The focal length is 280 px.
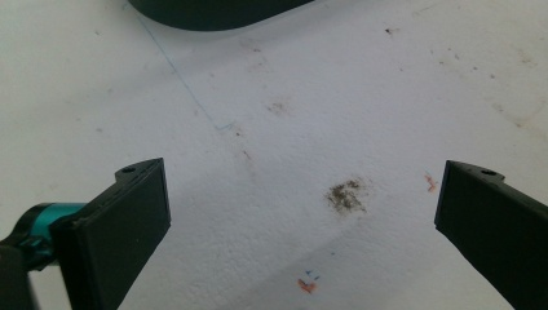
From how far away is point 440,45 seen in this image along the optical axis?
0.233m

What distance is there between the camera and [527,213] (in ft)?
0.218

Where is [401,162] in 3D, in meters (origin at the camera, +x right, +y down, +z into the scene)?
(0.081, 0.004, 0.178)

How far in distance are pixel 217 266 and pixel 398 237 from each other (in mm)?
100

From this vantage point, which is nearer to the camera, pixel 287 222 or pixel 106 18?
pixel 287 222

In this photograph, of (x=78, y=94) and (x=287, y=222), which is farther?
(x=78, y=94)

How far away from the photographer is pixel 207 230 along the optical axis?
0.150 metres

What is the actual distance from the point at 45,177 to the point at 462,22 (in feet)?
1.113

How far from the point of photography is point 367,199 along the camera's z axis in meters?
0.165

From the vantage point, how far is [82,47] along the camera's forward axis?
204mm

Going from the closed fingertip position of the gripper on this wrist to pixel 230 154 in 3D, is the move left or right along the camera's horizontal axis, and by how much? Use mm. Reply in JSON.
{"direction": "left", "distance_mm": 36}

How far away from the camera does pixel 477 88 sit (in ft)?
0.701

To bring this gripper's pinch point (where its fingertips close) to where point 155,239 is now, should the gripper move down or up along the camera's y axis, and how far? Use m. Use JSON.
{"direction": "down", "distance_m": 0.019}

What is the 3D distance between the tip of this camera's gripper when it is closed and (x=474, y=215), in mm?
60

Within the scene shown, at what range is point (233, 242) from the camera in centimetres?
14.9

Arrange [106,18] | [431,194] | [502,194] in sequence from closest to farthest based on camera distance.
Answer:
[502,194], [431,194], [106,18]

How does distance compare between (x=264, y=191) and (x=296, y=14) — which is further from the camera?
(x=296, y=14)

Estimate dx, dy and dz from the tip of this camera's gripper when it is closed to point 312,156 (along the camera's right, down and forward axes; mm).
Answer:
(14, -6, 62)

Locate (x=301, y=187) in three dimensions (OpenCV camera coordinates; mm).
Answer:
(16, 19, 165)

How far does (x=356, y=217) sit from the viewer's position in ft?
0.524

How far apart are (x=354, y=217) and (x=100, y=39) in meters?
0.220

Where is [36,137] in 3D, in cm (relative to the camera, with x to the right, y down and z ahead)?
(-14.4, -1.1, 16.9)

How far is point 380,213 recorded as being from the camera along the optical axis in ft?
0.531

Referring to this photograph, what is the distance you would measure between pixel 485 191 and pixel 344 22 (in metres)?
0.201

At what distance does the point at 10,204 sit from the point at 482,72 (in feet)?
1.081

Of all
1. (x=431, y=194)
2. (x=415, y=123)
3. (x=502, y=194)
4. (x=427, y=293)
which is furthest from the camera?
(x=415, y=123)

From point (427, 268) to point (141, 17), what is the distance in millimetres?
265
